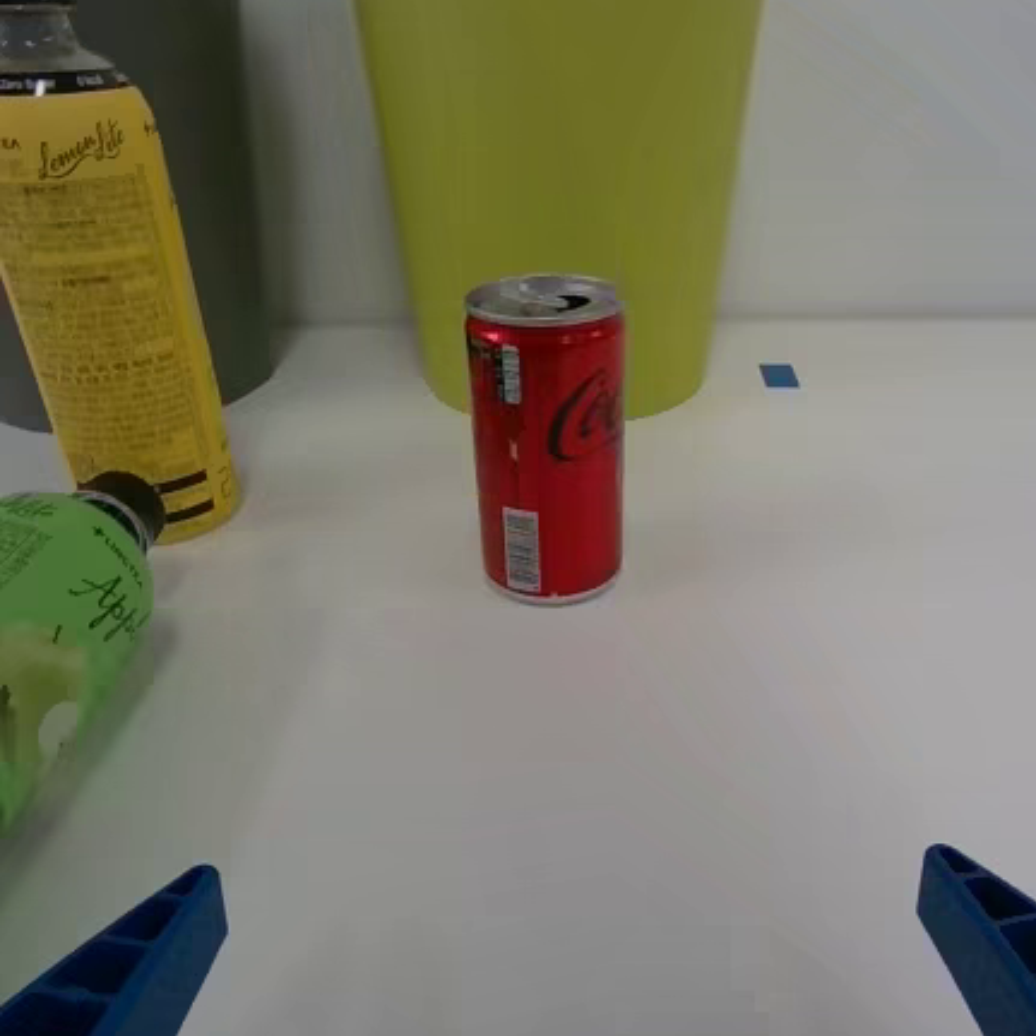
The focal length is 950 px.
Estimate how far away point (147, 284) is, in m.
0.335
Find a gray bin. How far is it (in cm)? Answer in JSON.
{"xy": [203, 78], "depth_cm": 43.1}
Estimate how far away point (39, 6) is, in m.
0.295
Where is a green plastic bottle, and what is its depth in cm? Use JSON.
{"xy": [54, 623], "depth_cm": 25.4}
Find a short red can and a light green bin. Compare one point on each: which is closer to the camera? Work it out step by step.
Short red can: pixel (549, 443), depth: about 30.3 cm
Light green bin: pixel (563, 104), depth: about 38.6 cm
Comparison: 30.3 < 38.6
Closer to the camera: short red can
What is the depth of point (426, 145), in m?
0.415
